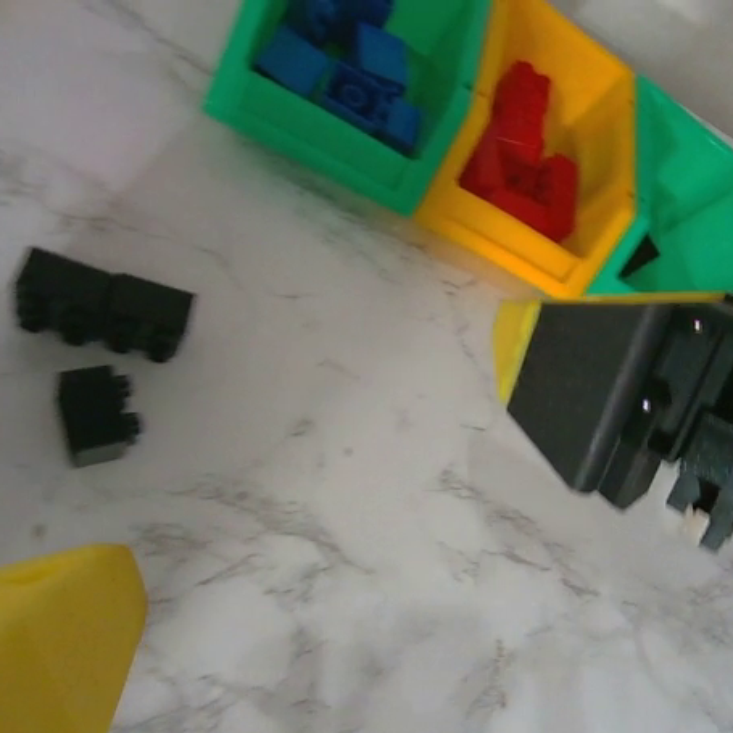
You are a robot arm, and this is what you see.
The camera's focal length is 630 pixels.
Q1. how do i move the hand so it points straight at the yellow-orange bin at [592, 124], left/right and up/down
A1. 0.094 metres to the right and 0.011 metres up

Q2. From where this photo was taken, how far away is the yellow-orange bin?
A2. 0.460 metres

